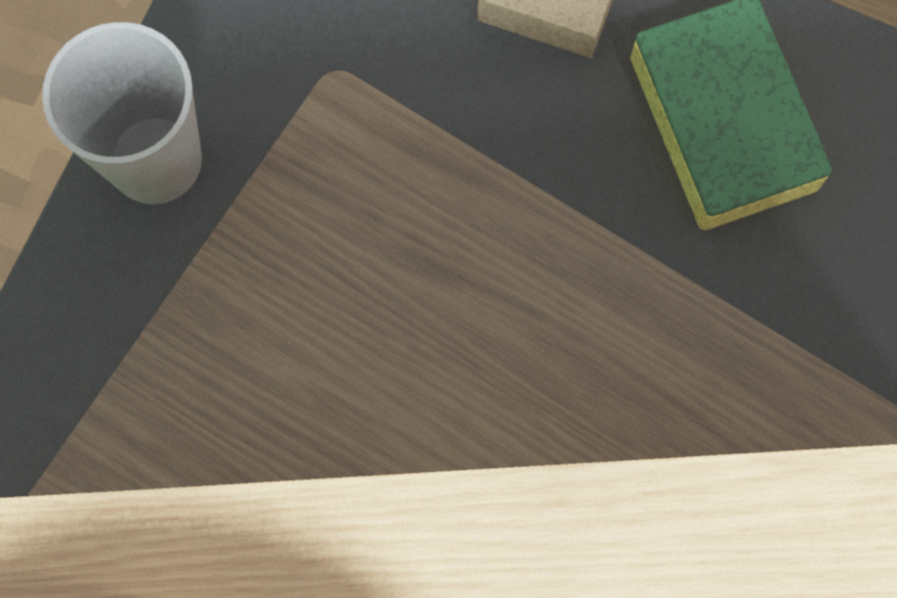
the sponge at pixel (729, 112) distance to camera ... 85.6 cm
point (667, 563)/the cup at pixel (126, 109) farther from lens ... The cup at pixel (126, 109)
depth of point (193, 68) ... 89.8 cm
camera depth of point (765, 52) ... 86.4 cm
